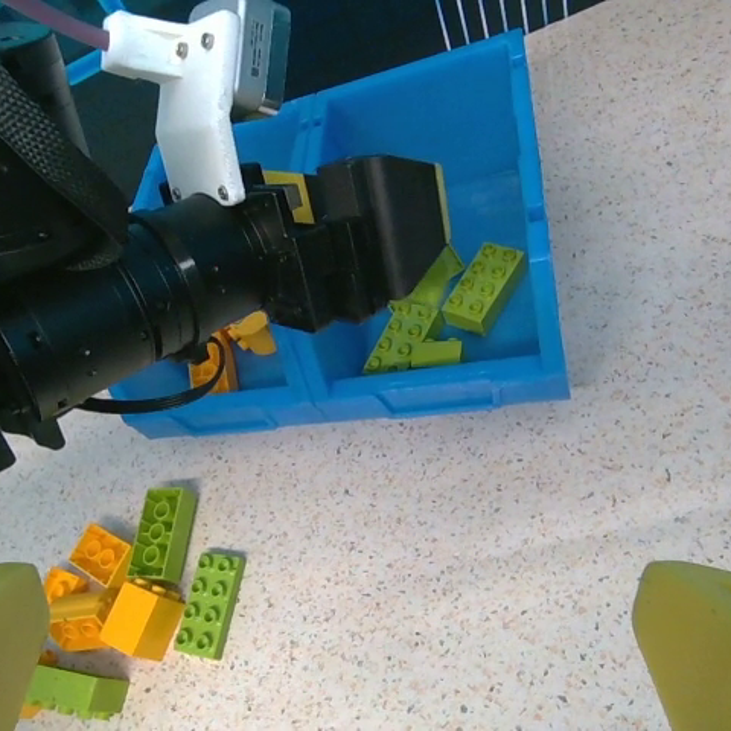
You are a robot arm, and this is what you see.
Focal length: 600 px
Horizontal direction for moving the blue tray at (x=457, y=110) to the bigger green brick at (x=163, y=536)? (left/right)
left
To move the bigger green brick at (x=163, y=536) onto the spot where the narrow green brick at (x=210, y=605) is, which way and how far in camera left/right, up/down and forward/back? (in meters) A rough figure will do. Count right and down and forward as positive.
[+0.04, +0.04, -0.03]
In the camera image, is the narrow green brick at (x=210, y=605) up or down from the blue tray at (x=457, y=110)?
down
